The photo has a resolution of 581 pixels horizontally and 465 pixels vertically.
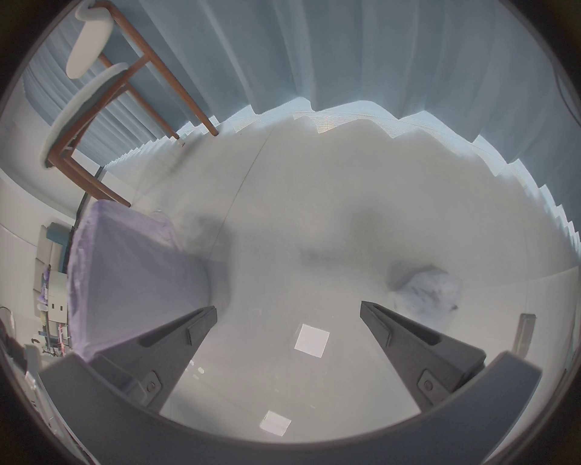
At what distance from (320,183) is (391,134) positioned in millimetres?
256

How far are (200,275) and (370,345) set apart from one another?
34.3cm

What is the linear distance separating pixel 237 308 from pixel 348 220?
27.3 centimetres

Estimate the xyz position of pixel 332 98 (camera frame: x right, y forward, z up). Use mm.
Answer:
(118, 340, 365)

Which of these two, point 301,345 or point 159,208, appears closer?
point 301,345

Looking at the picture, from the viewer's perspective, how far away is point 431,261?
218 mm

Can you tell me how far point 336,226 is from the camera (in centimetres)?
28.7

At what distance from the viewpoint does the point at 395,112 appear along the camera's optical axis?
0.977 feet

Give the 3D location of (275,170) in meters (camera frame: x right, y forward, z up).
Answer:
(-0.034, 0.372, 0.153)

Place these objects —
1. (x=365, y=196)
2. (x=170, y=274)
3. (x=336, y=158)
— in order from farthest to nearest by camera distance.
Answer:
(x=336, y=158) → (x=365, y=196) → (x=170, y=274)

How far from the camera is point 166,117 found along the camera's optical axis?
53.0cm

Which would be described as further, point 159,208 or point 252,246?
point 159,208

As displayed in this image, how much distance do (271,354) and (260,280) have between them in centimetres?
13.9

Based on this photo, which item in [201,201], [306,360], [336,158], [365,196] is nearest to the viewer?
[306,360]

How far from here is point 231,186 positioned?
39.3cm

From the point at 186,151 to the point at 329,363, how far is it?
0.827 meters

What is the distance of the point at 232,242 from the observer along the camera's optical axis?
33.3cm

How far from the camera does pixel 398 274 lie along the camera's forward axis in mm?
230

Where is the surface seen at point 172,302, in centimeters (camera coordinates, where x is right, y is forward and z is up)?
(-17.2, 18.5, -10.4)

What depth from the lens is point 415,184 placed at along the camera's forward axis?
0.893 ft

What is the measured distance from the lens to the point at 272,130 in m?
0.441

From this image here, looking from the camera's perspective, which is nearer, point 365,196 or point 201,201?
point 365,196

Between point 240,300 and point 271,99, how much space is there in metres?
0.560
